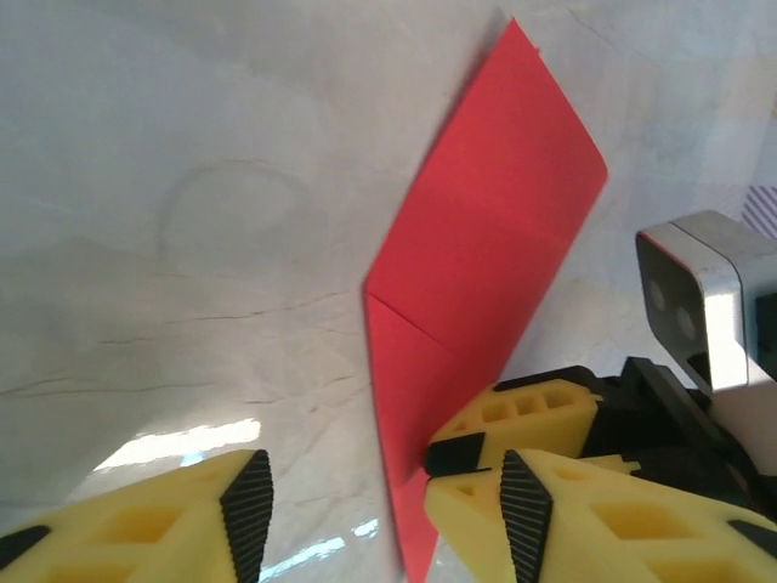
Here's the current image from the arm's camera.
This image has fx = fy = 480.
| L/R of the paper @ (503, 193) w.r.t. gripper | right |
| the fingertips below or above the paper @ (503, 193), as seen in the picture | below |
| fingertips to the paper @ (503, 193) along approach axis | 107 mm |
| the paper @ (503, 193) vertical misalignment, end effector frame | 28 mm up |
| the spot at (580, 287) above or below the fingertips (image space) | above |
